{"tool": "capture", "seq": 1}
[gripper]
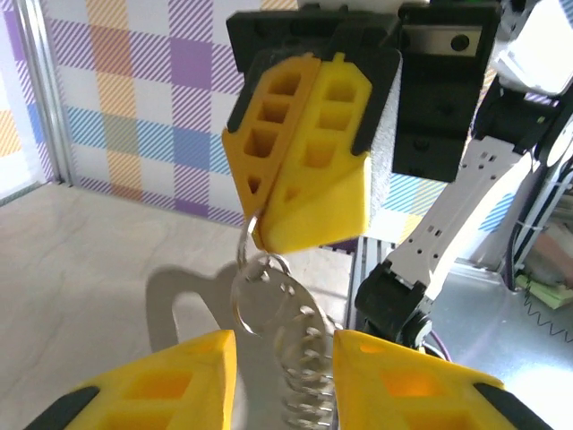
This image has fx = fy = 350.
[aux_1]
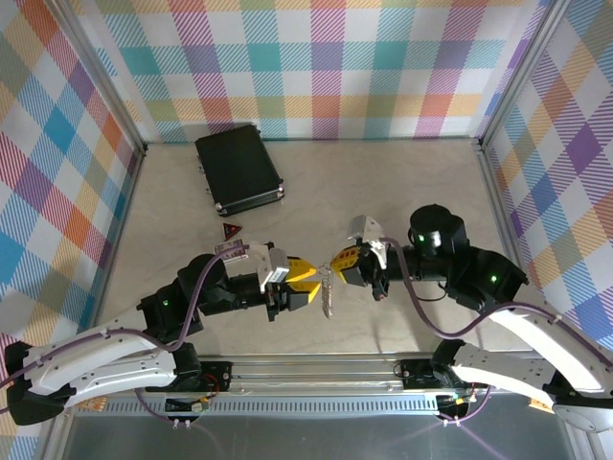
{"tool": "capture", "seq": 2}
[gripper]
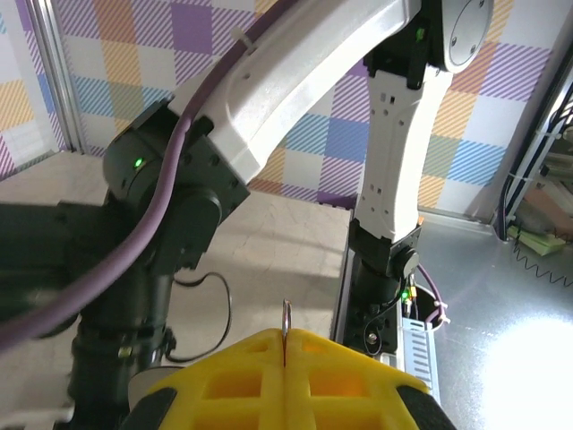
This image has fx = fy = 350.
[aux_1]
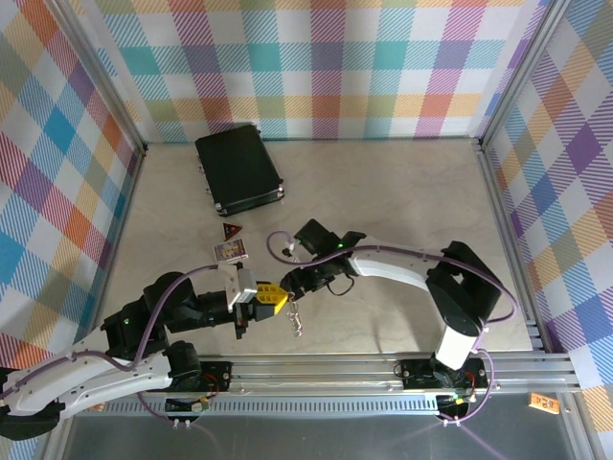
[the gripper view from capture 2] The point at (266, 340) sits 0.083 metres from the camera.
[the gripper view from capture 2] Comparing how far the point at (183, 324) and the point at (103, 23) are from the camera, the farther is the point at (103, 23).
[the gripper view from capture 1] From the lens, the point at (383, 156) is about 0.113 metres away.
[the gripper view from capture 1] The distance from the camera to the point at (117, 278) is 0.571 metres.
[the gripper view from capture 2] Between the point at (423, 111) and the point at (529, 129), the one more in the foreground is the point at (423, 111).
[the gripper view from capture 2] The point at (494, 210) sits 0.738 metres from the camera.
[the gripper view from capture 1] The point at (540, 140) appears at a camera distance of 0.373 metres.
